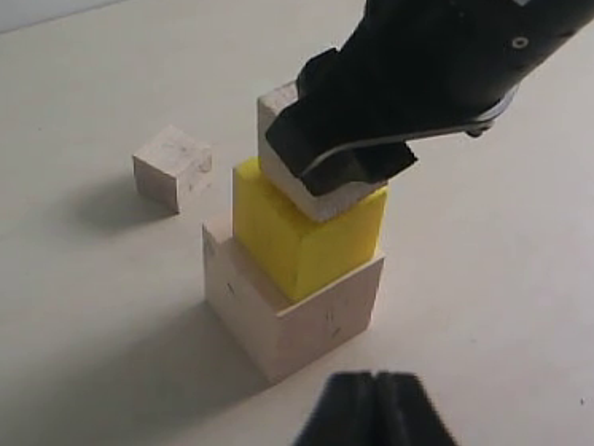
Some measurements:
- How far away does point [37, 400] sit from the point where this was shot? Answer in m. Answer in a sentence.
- In this image, the depth of point [37, 400] is roughly 0.481 m.
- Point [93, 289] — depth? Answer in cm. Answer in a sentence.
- Point [93, 289] has a depth from the camera of 53.5 cm.
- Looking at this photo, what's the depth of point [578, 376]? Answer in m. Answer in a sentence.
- The distance between the lens and point [578, 376] is 0.505 m.
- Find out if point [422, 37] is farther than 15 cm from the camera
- Yes.
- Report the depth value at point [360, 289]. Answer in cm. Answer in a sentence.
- From the lens, point [360, 289] is about 47.3 cm away.
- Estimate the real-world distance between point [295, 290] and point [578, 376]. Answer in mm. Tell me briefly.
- Straight-line distance, point [295, 290] to point [578, 376]: 212 mm.
